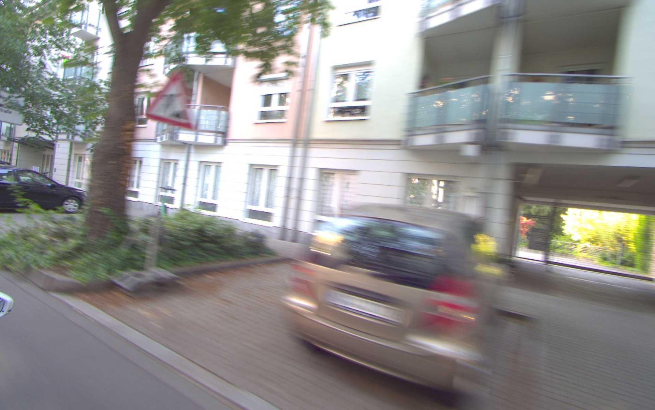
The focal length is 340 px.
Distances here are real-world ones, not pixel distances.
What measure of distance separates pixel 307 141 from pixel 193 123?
599 centimetres

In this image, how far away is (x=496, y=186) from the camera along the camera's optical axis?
25.4 feet

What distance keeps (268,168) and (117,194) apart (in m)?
6.89

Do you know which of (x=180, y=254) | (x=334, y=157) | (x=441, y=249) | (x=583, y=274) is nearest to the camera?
(x=441, y=249)

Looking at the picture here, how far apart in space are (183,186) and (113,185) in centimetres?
923

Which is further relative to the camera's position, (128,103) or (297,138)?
(297,138)

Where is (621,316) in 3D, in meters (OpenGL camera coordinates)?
(5.20, -1.75, -5.98)

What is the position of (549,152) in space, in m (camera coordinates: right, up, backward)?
(4.72, 1.26, -7.20)

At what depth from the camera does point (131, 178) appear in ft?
17.1

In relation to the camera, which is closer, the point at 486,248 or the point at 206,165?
the point at 486,248

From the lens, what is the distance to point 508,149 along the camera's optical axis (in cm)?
747

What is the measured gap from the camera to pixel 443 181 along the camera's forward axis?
8.59 metres

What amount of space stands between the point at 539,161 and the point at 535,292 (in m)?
2.73

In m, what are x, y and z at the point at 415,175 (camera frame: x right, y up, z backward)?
(2.28, 0.98, -8.93)

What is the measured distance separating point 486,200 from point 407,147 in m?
2.27

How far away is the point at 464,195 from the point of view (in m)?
8.09

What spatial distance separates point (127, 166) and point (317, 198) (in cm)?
609

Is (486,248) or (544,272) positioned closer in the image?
(486,248)

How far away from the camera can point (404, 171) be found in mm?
8901

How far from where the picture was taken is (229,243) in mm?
7045

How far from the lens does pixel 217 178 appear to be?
13242mm

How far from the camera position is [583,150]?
6702 mm

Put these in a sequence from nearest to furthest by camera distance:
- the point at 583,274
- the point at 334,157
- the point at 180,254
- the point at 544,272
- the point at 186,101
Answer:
the point at 186,101 → the point at 180,254 → the point at 334,157 → the point at 544,272 → the point at 583,274
